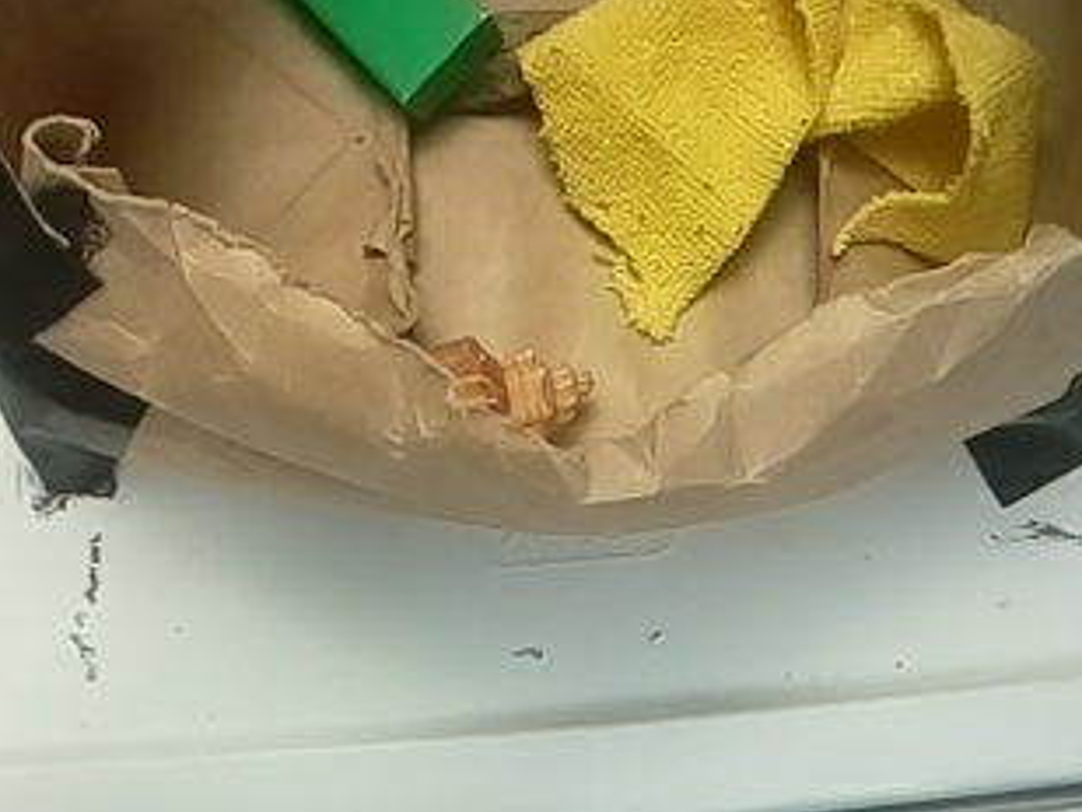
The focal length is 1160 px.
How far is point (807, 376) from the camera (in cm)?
17.6
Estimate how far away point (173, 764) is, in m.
0.289
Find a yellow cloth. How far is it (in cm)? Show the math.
Position in the image: (800, 22)
Opposite edges: (548, 145), (995, 28)
Apparent span = sqrt((995 - 548)**2 + (145 - 28)**2) = 462 px
Actual span ~ 10.3 cm
Depth = focal length * actual span / apparent span = 1160 * 10.3 / 462 = 25.9 cm
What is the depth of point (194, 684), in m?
0.290
